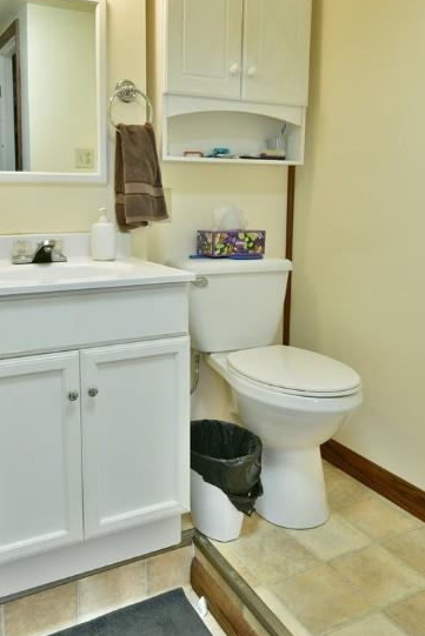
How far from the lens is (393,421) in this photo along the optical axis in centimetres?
204

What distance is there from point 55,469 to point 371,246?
1.33 metres

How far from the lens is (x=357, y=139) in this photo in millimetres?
2050

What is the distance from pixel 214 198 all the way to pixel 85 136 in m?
0.59

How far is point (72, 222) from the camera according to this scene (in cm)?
187

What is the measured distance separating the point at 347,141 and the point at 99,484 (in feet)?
4.96

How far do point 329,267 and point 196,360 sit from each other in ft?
2.16

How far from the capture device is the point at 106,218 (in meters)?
1.88

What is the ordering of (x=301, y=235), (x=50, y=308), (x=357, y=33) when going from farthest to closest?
(x=301, y=235), (x=357, y=33), (x=50, y=308)

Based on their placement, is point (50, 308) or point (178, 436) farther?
point (178, 436)

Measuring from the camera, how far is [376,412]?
6.92 feet

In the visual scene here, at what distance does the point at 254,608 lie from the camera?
1.51 m

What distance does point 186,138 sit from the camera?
209cm

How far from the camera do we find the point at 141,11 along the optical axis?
1.84 metres

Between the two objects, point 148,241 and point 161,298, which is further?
point 148,241

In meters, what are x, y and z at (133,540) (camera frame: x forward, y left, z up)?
(1.68, 0.23, -0.65)

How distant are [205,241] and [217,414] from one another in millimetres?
727

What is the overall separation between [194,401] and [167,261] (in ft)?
1.92

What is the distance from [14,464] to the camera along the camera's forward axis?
1.41 meters

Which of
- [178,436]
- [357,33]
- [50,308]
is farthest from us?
[357,33]

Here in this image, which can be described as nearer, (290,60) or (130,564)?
(130,564)

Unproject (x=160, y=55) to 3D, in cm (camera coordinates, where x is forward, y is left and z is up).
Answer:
(185, 18, 92)

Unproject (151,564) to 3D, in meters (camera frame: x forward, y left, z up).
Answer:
(1.71, 0.18, -0.73)
